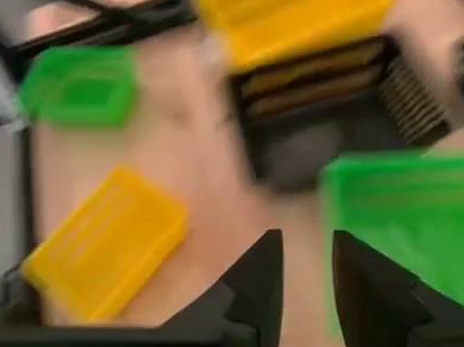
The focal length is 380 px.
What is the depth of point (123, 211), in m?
0.487
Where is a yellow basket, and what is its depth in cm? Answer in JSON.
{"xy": [91, 267], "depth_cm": 46.4}
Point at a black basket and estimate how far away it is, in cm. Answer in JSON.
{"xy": [330, 103], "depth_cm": 35.5}
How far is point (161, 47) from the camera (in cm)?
64.6
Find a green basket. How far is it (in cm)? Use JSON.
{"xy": [78, 93], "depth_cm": 61.7}
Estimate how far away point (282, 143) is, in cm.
34.1
